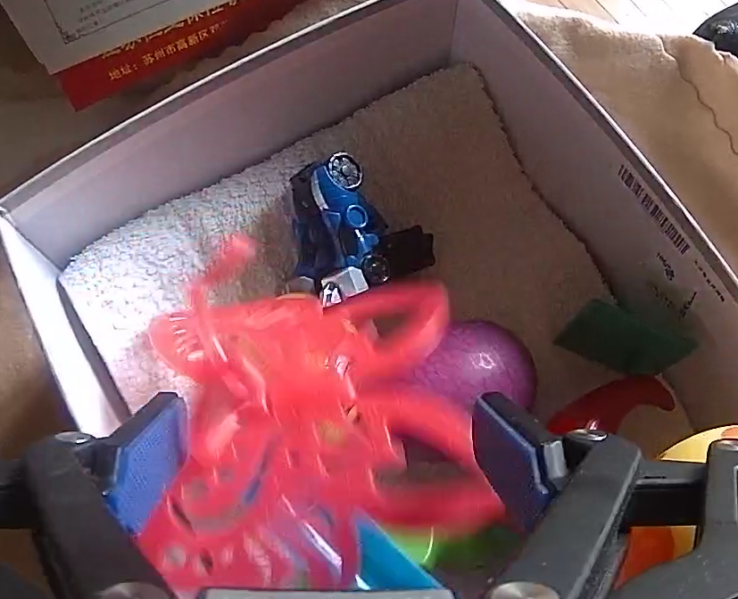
Which one is more in the foreground, the spot at column 628, row 269 or the spot at column 82, row 425? the spot at column 82, row 425
What distance separates the spot at column 592, row 123 from the spot at column 653, row 330? 7.6 centimetres
I need the actual distance from the spot at column 654, row 236 to the spot at column 628, row 269, not the on-screen one. 2.9 centimetres
Distance of the spot at column 371, row 92 from the lens? 26.6 centimetres
Which lies at the greater depth: the spot at column 439, row 105 or the spot at column 653, row 330? the spot at column 439, row 105
